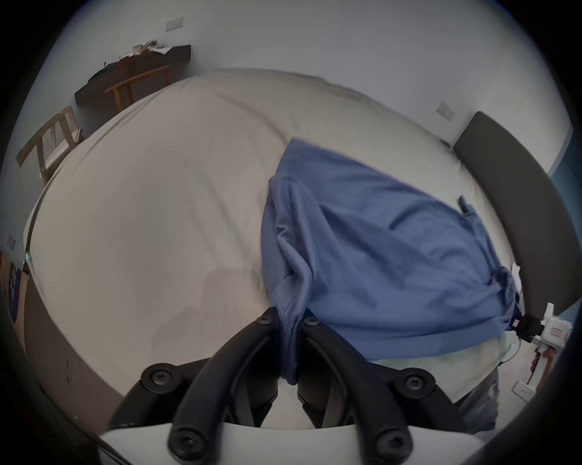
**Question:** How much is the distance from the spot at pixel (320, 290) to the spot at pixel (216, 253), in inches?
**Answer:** Around 4.2 in, point to point.

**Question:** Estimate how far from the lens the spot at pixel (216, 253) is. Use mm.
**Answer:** I'd estimate 162 mm.

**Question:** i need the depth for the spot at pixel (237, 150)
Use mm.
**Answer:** About 251 mm from the camera.

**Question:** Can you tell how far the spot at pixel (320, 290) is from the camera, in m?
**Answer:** Looks like 0.145 m.

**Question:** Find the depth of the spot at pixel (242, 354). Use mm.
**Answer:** Depth: 57 mm.

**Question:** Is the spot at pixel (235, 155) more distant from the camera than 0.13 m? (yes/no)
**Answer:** Yes

